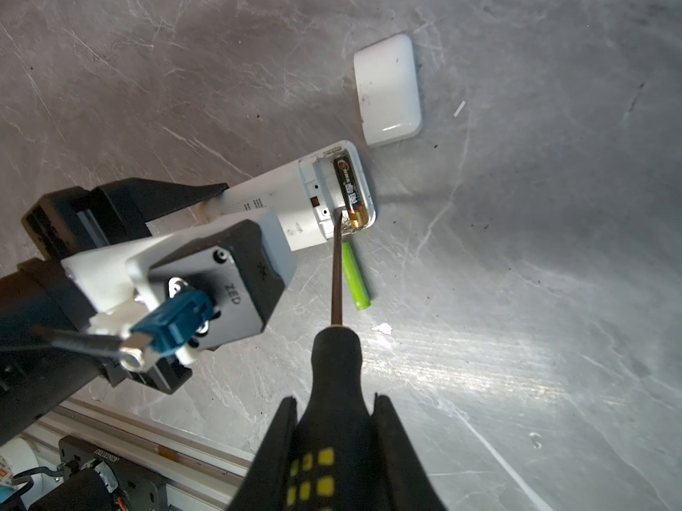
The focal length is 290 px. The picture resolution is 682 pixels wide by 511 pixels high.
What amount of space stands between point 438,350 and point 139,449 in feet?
1.209

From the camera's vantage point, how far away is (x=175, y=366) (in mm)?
149

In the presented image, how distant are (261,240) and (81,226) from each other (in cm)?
8.7

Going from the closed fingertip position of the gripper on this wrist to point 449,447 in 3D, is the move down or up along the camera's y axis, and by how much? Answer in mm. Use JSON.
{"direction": "down", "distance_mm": 69}

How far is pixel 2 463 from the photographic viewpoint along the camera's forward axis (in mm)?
422

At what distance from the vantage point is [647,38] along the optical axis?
0.133m

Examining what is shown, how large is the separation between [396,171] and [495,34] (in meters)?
0.083

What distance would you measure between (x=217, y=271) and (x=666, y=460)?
22.9cm

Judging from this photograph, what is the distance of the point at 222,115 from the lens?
0.228 m

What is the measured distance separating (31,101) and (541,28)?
0.518 m

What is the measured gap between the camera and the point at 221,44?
0.221 metres

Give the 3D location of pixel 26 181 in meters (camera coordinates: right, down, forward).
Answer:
(-0.406, -0.090, 0.358)

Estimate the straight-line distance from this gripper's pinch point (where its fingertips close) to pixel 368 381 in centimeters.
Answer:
12.0

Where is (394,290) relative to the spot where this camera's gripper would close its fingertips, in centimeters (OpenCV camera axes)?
(3.9, -2.7, 9.7)

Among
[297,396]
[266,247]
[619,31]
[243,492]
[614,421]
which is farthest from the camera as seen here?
[297,396]

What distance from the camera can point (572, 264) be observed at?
6.08 inches

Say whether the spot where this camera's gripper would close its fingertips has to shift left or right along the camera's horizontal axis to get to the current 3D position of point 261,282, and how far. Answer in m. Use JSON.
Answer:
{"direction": "left", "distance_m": 0.022}

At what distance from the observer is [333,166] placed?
0.179m

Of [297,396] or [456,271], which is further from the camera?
[297,396]

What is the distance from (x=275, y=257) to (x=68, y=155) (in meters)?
0.370

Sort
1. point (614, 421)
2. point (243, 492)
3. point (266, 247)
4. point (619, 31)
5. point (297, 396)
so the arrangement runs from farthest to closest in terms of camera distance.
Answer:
1. point (297, 396)
2. point (614, 421)
3. point (619, 31)
4. point (266, 247)
5. point (243, 492)

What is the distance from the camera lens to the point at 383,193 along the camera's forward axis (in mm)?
187

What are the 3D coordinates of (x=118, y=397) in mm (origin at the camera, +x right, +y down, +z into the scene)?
(-258, 154, 331)

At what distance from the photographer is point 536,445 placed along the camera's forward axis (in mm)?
172

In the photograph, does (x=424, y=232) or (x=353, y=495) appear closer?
(x=353, y=495)

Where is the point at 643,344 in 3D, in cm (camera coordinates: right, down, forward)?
(15.0, 4.1, 14.8)

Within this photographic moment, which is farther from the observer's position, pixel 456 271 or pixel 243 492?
pixel 456 271
